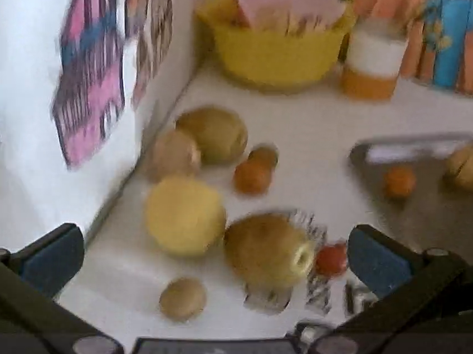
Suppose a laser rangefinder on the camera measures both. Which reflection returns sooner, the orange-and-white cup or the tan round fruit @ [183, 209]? The tan round fruit
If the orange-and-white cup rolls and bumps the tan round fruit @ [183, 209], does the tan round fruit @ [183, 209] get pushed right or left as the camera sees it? Left
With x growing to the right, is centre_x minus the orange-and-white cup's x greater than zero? No
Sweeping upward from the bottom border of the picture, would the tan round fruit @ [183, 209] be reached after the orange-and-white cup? No
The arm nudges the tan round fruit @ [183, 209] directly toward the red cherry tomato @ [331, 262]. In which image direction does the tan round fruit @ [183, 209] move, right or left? Right
